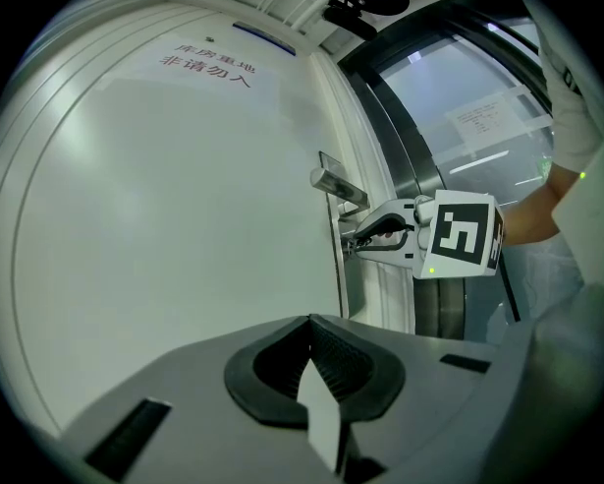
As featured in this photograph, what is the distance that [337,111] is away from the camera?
0.36 meters

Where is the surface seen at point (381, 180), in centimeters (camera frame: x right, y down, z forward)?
(20.5, -16.1, 34.1)

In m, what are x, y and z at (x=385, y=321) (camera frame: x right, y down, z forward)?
(0.172, 0.164, 0.259)

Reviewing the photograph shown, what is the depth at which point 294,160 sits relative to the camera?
23.2cm

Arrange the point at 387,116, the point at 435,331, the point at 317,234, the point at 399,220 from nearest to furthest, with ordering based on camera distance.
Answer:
the point at 399,220, the point at 317,234, the point at 435,331, the point at 387,116

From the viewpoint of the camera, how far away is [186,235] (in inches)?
4.89

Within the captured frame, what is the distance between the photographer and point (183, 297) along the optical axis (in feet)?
0.37

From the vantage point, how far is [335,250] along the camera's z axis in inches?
9.75

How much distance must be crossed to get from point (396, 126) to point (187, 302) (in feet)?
3.24

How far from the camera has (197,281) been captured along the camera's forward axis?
0.12 metres

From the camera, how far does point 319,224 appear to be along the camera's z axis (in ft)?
0.78

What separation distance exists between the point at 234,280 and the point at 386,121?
927 millimetres

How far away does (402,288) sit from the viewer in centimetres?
29.6

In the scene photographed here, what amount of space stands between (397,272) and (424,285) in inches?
10.09

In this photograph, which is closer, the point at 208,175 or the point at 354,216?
the point at 208,175

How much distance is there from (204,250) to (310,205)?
165 millimetres

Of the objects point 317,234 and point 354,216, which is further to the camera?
point 354,216

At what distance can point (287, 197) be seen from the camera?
209 mm

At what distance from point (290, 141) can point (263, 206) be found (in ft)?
0.48

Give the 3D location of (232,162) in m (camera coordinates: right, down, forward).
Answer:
(-0.088, -0.100, 0.166)

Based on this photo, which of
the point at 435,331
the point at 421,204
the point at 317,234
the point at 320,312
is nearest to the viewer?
the point at 421,204

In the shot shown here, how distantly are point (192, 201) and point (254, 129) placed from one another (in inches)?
5.99

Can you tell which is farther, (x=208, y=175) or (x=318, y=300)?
(x=318, y=300)
